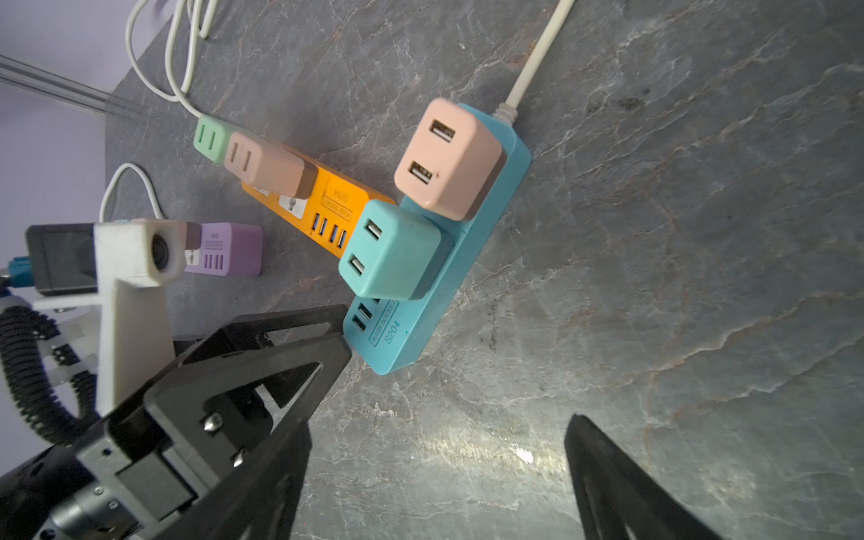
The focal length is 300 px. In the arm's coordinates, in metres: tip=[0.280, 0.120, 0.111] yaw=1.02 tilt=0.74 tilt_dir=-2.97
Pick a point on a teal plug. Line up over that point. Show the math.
Teal plug: pixel (397, 248)
Where the gripper would land: (518, 361)
Error right in the picture: about -0.035 m
Error up in the picture: about 0.058 m
Picture right, in the arm's axes = (cos(yaw), sin(yaw)) = (cos(1.02), sin(1.02)) = (0.523, 0.852)
Picture up, in the arm's axes = (-sin(yaw), cos(yaw)) = (-0.852, 0.523)
Move = error right * picture right + error up * picture up = -0.035 * (0.523, 0.852) + 0.058 * (-0.852, 0.523) = (-0.068, 0.001) m
New position = tip + move = (0.280, 0.120) + (-0.068, 0.001) = (0.212, 0.121) m
Distance to move = sqrt((-0.068)^2 + 0.001^2) = 0.068 m
Lined up already (within 0.02 m)? 0.068 >= 0.02, so no
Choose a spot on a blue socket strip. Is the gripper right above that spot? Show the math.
Blue socket strip: pixel (388, 329)
Where the gripper would land: (518, 361)
Error right in the picture: about -0.072 m
Error up in the picture: about 0.017 m
Picture right, in the arm's axes = (cos(yaw), sin(yaw)) = (cos(1.02), sin(1.02)) = (0.523, 0.852)
Picture up, in the arm's axes = (-sin(yaw), cos(yaw)) = (-0.852, 0.523)
Move = error right * picture right + error up * picture up = -0.072 * (0.523, 0.852) + 0.017 * (-0.852, 0.523) = (-0.052, -0.052) m
New position = tip + move = (0.280, 0.120) + (-0.052, -0.052) = (0.228, 0.068) m
Distance to move = sqrt((-0.052)^2 + (-0.052)^2) = 0.074 m
Lined up (within 0.02 m)? 0.074 >= 0.02, so no
